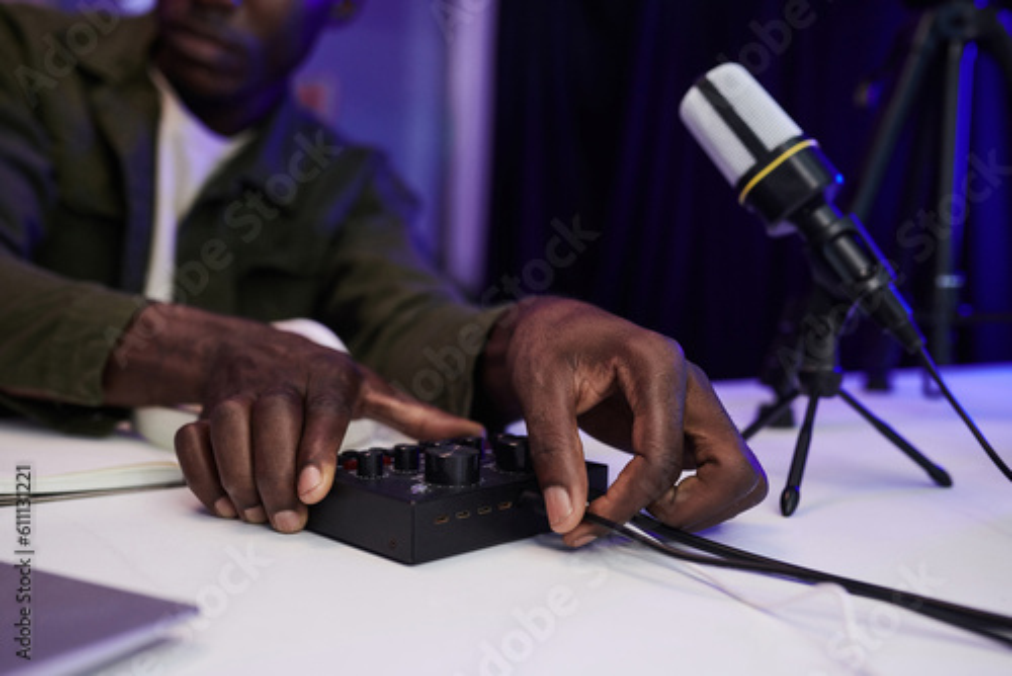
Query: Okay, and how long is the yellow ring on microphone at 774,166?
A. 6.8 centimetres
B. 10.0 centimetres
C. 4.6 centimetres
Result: C. 4.6 centimetres
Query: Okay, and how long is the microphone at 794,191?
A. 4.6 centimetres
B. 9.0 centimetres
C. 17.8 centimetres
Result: C. 17.8 centimetres
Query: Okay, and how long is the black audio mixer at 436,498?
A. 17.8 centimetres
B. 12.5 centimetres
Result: B. 12.5 centimetres
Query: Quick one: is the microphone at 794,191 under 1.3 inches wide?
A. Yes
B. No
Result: B. No
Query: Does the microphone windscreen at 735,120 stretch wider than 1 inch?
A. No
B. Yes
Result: B. Yes
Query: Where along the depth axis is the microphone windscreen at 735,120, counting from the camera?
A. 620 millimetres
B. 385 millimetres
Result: A. 620 millimetres
